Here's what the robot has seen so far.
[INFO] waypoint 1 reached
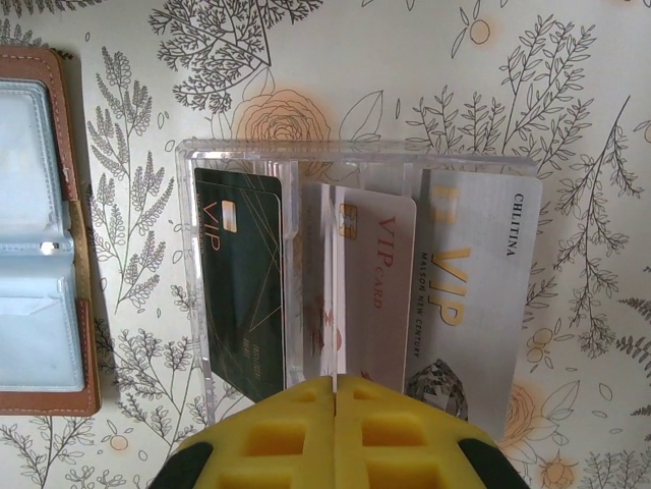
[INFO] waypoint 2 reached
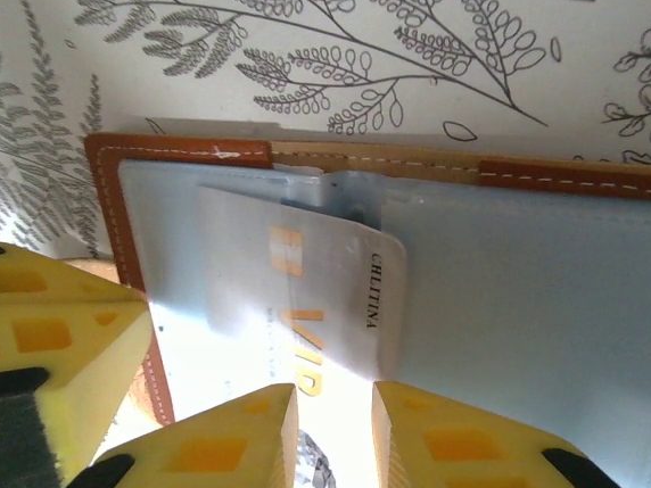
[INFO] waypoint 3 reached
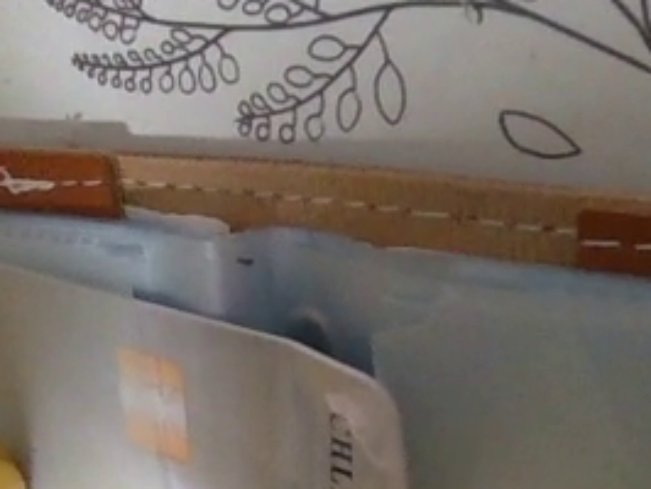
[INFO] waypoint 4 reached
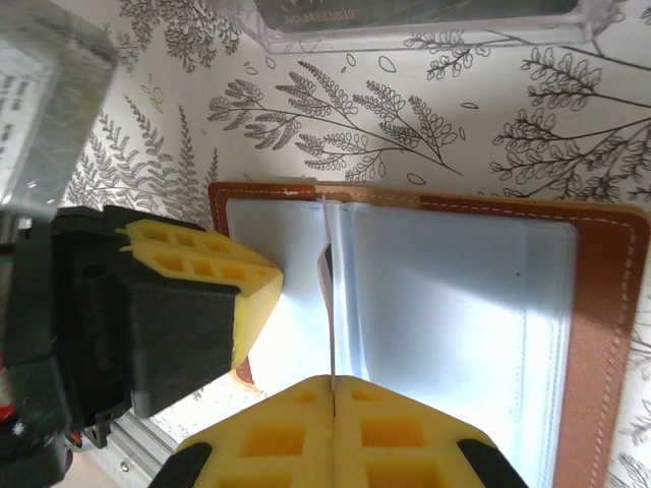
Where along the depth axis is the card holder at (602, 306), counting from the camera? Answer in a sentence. Seen from the camera, the card holder at (602, 306) lies at a depth of 4.3in.
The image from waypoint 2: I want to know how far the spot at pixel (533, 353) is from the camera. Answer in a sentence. The camera is separated from the spot at pixel (533, 353) by 3.5in.
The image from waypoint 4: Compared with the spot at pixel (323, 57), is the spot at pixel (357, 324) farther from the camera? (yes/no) yes
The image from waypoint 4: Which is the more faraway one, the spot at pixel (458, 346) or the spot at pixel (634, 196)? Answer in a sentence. Of the spot at pixel (458, 346) and the spot at pixel (634, 196), the one with the larger depth is the spot at pixel (458, 346).
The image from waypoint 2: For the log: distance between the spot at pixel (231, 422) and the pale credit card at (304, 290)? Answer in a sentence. distance from the spot at pixel (231, 422) to the pale credit card at (304, 290) is roughly 1.4in
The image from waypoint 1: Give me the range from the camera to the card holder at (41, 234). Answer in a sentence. The camera's distance to the card holder at (41, 234) comes out to 6.3in.
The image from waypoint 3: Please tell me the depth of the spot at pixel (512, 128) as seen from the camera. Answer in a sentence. The camera sees the spot at pixel (512, 128) at a depth of 3.0in.
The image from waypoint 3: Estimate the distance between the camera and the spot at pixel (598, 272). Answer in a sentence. The z-distance from the camera to the spot at pixel (598, 272) is 2.9in.
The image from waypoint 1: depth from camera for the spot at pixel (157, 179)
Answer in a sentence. The distance from the camera to the spot at pixel (157, 179) is 6.6in.
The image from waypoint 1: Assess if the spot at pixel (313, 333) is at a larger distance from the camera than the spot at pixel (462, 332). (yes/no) yes
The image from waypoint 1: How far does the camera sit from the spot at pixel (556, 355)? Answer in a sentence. From the look of it, the spot at pixel (556, 355) is 7.7in from the camera.
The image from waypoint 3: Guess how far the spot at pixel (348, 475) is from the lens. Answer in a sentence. The range from the camera to the spot at pixel (348, 475) is 3.3in.
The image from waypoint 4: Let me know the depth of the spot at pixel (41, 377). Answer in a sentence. The camera is separated from the spot at pixel (41, 377) by 3.3in.
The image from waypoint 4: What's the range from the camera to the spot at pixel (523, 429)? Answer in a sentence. Along the camera's viewing axis, the spot at pixel (523, 429) is 5.2in out.
